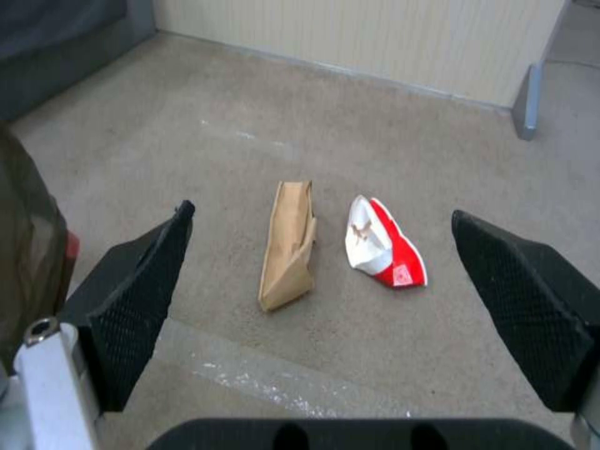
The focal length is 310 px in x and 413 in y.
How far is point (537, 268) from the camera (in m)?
0.08
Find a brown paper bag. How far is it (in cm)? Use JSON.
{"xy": [286, 279], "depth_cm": 42.9}
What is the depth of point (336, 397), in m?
0.38
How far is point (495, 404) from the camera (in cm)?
39.0
